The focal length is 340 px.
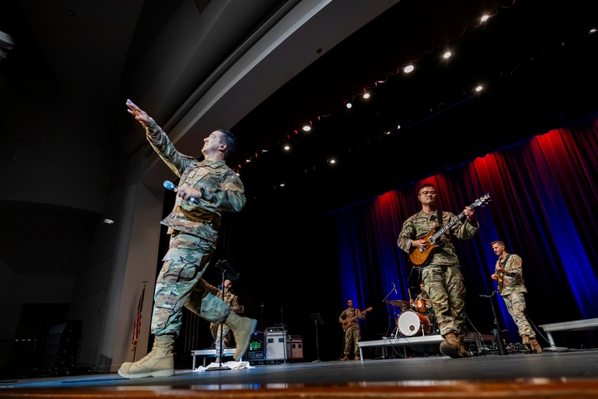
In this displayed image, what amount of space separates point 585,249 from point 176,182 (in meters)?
8.94

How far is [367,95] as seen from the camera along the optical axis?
20.2 feet

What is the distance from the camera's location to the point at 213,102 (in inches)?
245

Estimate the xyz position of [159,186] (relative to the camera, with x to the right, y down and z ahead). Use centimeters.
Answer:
(-355, -33, 860)

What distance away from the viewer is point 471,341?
22.9 ft

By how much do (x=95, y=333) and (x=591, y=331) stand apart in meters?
10.7

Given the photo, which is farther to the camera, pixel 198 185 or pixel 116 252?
pixel 116 252

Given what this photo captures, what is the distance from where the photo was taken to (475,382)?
452 millimetres

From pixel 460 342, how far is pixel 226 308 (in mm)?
2388

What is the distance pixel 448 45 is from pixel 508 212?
5.22 metres

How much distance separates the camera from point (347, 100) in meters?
5.42

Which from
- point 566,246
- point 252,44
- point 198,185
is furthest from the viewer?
point 566,246

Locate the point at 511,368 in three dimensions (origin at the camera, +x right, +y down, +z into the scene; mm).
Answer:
(643, 514, 1018)

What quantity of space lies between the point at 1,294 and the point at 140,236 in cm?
508

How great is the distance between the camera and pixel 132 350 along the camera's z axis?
7230mm

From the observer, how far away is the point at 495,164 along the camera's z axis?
9.14 meters

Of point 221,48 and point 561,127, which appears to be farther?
point 561,127

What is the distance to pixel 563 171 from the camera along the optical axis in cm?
802

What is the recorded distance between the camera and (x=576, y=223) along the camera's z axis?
765 cm

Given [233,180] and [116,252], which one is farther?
[116,252]

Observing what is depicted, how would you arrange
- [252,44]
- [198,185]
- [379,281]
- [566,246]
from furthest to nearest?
1. [379,281]
2. [566,246]
3. [252,44]
4. [198,185]

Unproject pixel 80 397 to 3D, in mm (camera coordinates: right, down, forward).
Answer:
(-511, 464, 775)

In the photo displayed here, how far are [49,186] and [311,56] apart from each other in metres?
7.73
